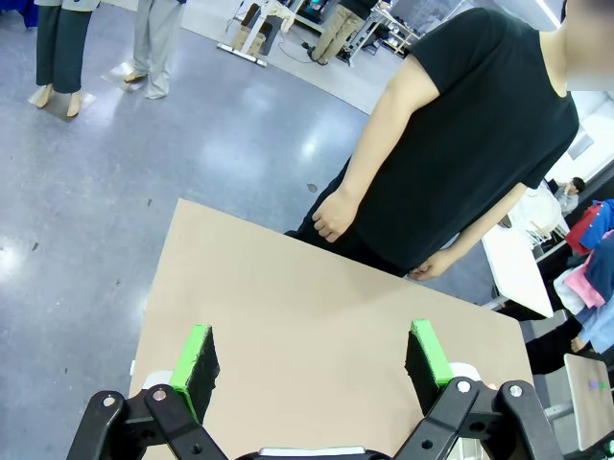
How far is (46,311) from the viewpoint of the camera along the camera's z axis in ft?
3.29

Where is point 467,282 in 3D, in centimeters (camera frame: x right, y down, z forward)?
(131.7, 38.0, 261.7)

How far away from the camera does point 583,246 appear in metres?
2.14

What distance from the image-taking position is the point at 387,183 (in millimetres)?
720

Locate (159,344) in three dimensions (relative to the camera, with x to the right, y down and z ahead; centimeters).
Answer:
(-21.0, 15.7, 45.4)

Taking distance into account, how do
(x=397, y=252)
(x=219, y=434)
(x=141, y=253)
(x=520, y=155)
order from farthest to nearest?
1. (x=141, y=253)
2. (x=397, y=252)
3. (x=520, y=155)
4. (x=219, y=434)

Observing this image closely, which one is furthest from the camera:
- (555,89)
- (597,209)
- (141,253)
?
(597,209)

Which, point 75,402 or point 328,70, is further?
point 328,70

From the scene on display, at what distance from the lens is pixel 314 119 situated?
2701 mm

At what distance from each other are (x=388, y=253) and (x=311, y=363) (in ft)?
1.16

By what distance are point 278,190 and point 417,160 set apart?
1398 millimetres

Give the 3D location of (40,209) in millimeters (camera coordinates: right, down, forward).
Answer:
(-1131, -112, 1177)

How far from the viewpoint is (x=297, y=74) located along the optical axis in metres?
3.06

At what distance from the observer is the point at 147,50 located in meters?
1.78

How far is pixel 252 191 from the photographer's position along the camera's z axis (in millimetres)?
1887

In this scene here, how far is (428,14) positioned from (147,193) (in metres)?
5.93

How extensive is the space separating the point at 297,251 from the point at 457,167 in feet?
1.18

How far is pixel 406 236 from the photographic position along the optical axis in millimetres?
768

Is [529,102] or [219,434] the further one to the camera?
[529,102]

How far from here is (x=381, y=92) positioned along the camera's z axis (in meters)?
4.00

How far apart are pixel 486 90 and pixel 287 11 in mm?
2830

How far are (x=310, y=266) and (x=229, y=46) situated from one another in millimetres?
2720

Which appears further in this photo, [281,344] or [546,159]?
[546,159]
